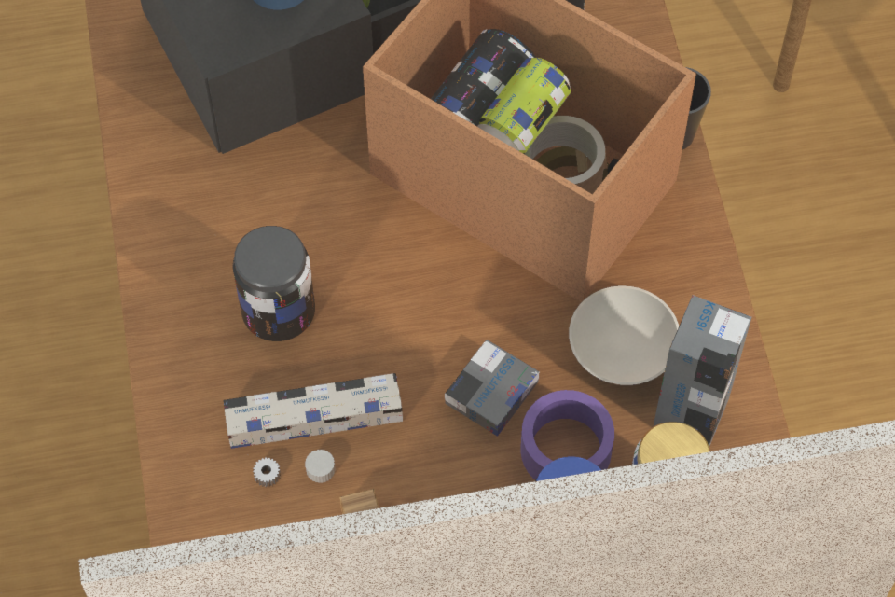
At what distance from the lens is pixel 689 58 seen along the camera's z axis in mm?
3429

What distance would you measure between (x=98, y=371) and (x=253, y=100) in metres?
0.947

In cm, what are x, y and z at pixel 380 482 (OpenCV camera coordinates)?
(-7.2, 20.0, 218.9)

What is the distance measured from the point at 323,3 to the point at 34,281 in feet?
3.619

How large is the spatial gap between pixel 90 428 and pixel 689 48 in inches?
47.10

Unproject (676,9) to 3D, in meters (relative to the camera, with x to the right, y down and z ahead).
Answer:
(0.395, -0.498, 3.477)

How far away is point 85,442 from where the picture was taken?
3.092 meters

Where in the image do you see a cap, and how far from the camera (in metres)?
[320, 465], 2.179 metres

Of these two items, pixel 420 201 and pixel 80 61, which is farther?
pixel 80 61

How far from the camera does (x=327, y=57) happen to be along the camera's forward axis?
2327 mm

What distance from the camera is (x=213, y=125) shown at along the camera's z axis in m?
2.338

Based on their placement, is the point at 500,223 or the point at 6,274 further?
the point at 6,274

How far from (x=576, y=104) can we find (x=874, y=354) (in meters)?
1.003

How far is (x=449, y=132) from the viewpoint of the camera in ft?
7.140

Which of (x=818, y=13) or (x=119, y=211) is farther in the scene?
(x=818, y=13)

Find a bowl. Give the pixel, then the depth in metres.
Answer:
(623, 335), 2.269 metres

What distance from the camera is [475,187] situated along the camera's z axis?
2239 millimetres

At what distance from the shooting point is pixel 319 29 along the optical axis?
2.286 m

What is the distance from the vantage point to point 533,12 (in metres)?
2.267
